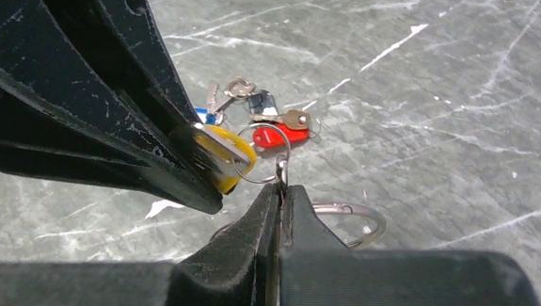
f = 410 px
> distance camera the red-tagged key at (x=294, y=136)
I'd say 34.2 cm.
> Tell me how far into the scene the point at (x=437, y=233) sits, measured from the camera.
Approximately 29.4 cm.
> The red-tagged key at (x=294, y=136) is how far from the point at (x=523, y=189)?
That's roughly 18.7 cm.
